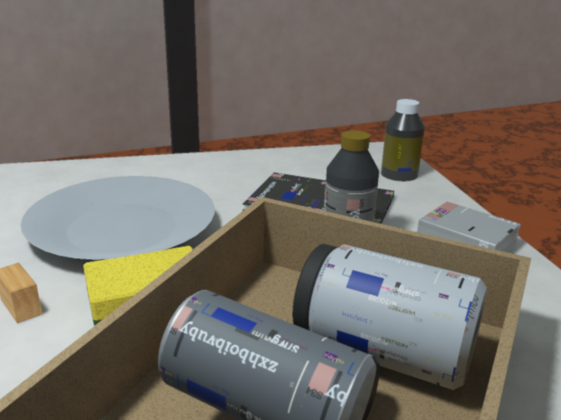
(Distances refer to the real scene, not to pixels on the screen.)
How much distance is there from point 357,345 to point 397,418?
59 millimetres

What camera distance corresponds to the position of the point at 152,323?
455 mm

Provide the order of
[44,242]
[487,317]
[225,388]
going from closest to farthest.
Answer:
[225,388], [487,317], [44,242]

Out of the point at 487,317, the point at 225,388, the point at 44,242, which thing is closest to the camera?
the point at 225,388

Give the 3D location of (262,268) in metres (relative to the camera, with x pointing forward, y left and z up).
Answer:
(0.617, 0.019, -0.062)

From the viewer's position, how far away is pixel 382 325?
438 mm

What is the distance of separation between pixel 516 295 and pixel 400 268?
0.090 m

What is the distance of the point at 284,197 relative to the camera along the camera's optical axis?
0.765m

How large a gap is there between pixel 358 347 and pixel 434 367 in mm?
58

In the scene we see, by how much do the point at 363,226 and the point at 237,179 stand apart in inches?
12.69

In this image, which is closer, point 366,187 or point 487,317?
point 487,317

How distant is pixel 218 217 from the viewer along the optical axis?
2.392 feet

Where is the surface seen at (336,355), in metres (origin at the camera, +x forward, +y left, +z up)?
(0.335, -0.032, -0.083)

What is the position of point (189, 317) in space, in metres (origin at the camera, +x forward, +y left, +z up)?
(0.356, 0.056, -0.066)

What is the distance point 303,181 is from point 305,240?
0.234 meters

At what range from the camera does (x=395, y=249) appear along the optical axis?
1.816 feet

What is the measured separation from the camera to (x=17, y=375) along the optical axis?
462mm

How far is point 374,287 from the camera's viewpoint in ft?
1.464

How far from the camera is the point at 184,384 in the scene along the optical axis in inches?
13.90

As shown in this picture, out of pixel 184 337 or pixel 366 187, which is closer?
pixel 184 337

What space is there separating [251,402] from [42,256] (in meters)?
0.392

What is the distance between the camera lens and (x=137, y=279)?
0.543 m
